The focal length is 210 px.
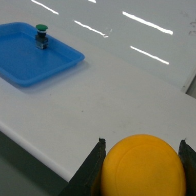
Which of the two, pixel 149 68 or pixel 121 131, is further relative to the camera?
pixel 149 68

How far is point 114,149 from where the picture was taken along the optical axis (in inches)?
3.47

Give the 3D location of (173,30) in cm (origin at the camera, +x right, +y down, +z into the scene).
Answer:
(26.7, -24.2, 71.5)

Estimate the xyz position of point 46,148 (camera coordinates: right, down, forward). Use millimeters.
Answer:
(-106, 104, 440)

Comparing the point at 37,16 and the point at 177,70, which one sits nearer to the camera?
the point at 177,70

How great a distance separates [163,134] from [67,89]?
29.5cm

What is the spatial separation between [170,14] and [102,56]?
11.34 inches

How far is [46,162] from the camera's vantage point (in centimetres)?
42.0

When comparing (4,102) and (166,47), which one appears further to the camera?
(166,47)

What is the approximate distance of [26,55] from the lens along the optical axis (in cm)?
69.6

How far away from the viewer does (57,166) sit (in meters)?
0.411

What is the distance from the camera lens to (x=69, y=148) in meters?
0.448

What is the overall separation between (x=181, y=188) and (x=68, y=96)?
514mm

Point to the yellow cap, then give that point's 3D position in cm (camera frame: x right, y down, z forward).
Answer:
[142,177], at (1.7, 3.1, 7.9)

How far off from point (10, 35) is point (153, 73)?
0.534 meters

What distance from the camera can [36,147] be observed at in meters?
0.436

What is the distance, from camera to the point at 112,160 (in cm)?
8.3

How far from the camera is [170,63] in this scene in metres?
0.732
